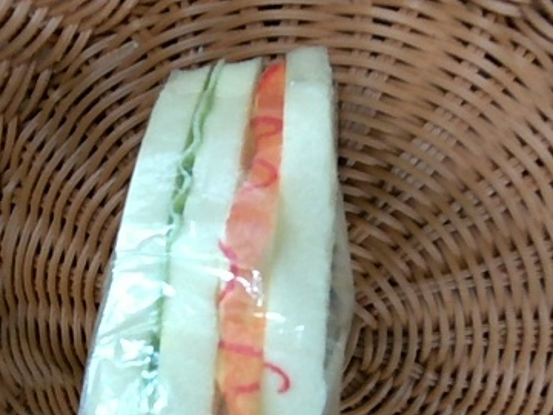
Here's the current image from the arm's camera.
Q1. Is the basket weave at [535, 260] more in the foreground than the sandwich at [226, 322]? True or false?
A1. false

Q2. Is pixel [338, 99] more in the foreground than pixel [23, 374]? True or false?
A2. true

Q3. Is pixel [249, 179] more in the foreground than pixel [304, 36]? True or false?
A3. true

